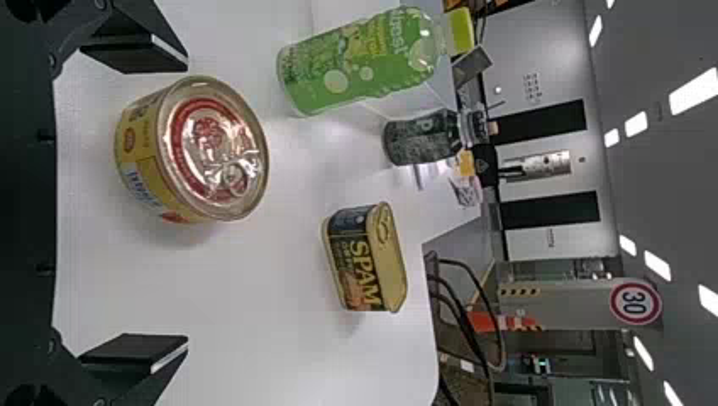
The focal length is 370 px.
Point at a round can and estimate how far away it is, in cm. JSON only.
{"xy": [212, 148], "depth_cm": 18.5}
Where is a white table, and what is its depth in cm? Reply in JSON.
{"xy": [254, 296], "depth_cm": 24.3}
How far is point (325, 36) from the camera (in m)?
0.289
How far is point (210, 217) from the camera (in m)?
0.180
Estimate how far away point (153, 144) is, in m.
0.159
